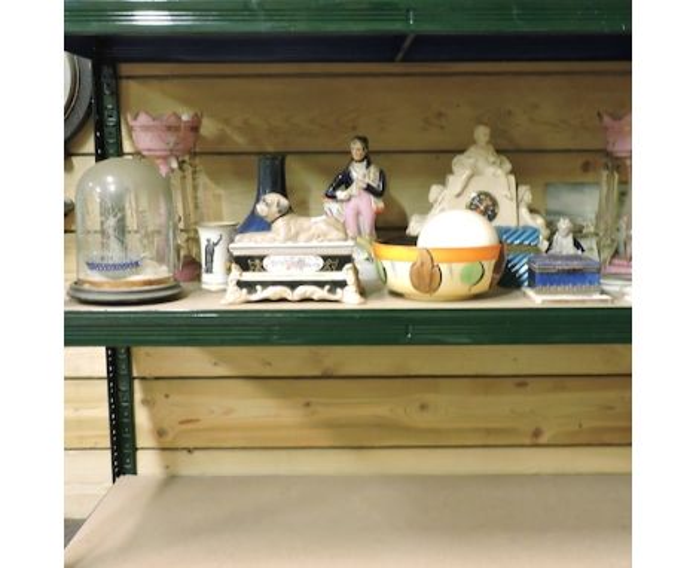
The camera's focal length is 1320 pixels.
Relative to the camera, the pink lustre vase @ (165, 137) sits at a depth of 2.44 meters.
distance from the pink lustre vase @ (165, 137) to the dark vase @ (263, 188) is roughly 0.21 meters
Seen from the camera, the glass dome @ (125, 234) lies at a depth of 2.35 meters.
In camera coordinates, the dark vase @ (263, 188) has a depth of 2.40 meters.
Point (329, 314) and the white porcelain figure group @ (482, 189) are 0.45 meters apart.
